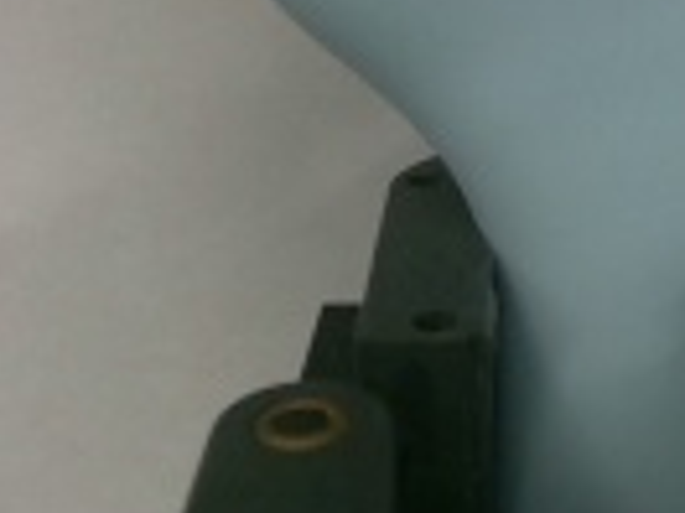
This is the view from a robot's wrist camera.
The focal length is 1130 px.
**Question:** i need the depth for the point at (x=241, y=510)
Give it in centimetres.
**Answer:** The depth is 6.4 cm.

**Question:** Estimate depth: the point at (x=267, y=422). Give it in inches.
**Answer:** Maybe 2.9 in.

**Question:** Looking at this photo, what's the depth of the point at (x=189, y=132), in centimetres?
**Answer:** It's roughly 14.9 cm from the lens.

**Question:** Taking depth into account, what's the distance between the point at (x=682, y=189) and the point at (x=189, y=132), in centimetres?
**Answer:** The distance is about 8.5 cm.

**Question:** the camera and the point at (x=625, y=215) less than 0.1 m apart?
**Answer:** Yes

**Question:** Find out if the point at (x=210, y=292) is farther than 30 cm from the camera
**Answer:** No

